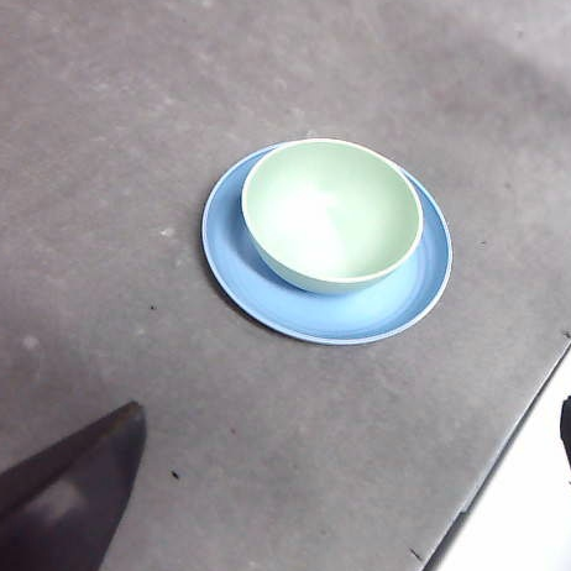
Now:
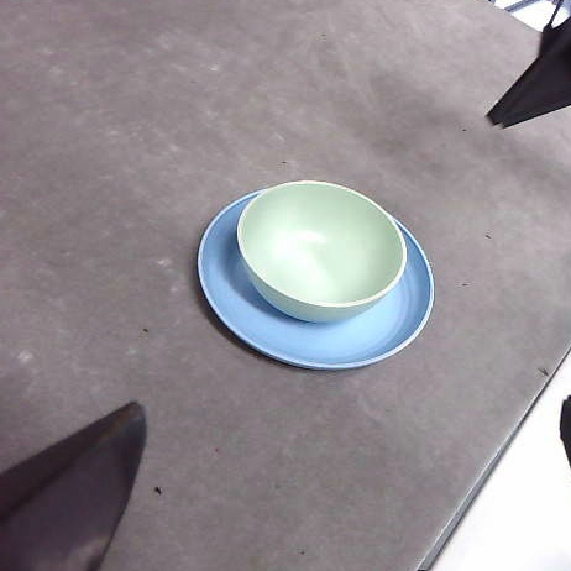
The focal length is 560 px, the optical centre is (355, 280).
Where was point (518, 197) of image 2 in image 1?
[540, 139]
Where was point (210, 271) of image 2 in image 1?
[216, 242]
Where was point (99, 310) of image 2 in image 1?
[103, 289]
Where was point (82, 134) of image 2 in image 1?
[69, 89]
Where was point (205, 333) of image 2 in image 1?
[214, 308]
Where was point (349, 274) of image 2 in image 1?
[361, 238]
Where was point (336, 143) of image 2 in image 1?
[343, 87]
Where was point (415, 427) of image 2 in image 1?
[434, 398]
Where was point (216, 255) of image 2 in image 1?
[221, 224]
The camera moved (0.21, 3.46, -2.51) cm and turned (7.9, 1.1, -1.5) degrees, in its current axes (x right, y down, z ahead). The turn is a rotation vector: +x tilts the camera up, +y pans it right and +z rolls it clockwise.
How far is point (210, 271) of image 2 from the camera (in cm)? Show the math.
In image 1: (216, 242)
Lens distortion: small
Corrected for the turn = (216, 242) rotated by (-7.9, -1.1, 1.5) degrees = (205, 316)
Parallax in y = 316 − 271 = 45 px
Pixels from centre = 316 − 280 = 36 px
Depth = (focal length × move down − pixels from centre × move ahead) ÷ parallax = (560 × 3.46 − 36 × (-2.51)) ÷ 45 = (1937.6 − (-90.36)) ÷ 45 = 2027.96 ÷ 45 = 45.1 cm
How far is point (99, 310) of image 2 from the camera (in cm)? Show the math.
In image 1: (103, 289)
Lens distortion: small
Corrected for the turn = (103, 289) rotated by (-7.9, -1.1, 1.5) degrees = (86, 360)
Parallax in y = 360 − 310 = 50 px
Pixels from centre = 360 − 280 = 80 px
Depth = (focal length × move down − pixels from centre × move ahead) ÷ parallax = (560 × 3.46 − 80 × (-2.51)) ÷ 50 = (1937.6 − (-200.8)) ÷ 50 = 2138.4 ÷ 50 = 42.8 cm
